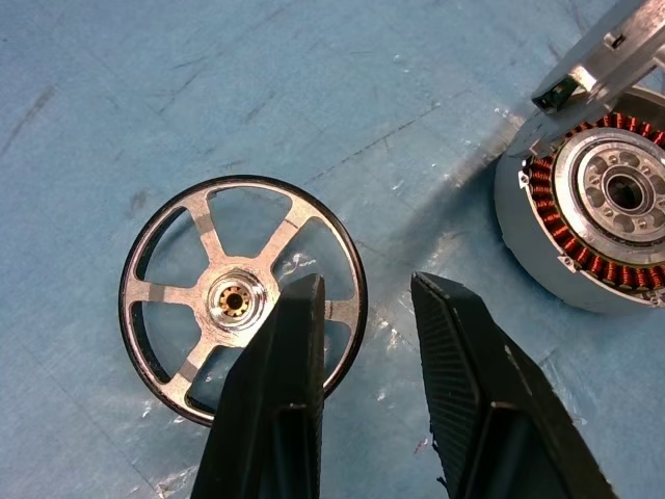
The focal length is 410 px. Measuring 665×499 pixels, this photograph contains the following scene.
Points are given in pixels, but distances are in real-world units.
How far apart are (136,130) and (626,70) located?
17.8 cm

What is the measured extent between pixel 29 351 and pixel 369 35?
205 millimetres

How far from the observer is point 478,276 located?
0.18 metres

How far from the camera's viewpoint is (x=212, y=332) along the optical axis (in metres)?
0.15

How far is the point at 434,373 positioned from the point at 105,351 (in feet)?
0.41

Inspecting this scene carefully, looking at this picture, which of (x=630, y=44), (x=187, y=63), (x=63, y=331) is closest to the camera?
(x=630, y=44)

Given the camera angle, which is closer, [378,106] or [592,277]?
[592,277]

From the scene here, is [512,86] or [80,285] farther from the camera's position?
[512,86]

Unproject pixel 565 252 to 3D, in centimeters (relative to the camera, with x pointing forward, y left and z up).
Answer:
(15.4, -8.8, 0.1)

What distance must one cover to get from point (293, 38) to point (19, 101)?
127 mm

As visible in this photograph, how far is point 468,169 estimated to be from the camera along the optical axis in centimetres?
19.2

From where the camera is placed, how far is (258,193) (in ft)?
0.58

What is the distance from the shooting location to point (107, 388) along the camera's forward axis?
0.479 ft

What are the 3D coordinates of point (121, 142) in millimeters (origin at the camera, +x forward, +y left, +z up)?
(177, 92, 49)

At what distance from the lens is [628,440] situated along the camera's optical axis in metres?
0.16

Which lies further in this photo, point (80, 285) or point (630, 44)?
point (80, 285)

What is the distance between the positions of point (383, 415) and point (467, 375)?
0.09m

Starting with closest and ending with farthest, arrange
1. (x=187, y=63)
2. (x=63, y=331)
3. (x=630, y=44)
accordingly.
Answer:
(x=630, y=44)
(x=63, y=331)
(x=187, y=63)

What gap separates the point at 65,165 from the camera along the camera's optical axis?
0.17m

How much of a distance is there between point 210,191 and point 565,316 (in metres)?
0.16

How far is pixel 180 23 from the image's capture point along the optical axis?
20.0cm

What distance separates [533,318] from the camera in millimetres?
173

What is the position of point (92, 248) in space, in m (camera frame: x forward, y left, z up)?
(0.161, 0.095, 0.002)
